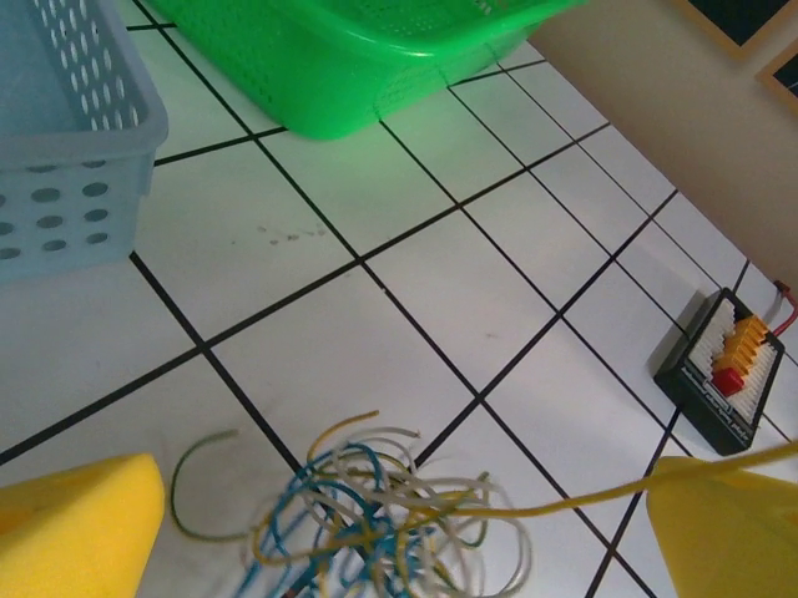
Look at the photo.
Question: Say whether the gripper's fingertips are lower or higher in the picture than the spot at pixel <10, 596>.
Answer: Higher

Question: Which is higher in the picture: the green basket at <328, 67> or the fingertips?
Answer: The green basket at <328, 67>

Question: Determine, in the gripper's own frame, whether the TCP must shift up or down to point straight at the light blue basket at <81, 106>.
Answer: Up

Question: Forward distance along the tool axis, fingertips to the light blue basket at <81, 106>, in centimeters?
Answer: 17.6 cm

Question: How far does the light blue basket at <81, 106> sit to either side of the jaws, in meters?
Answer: Left by 0.150 m

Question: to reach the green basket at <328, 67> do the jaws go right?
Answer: No

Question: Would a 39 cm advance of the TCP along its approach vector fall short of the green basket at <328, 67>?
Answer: No

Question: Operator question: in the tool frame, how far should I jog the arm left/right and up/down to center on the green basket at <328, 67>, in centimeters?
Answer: Left by 3.7 cm, up by 6.8 cm

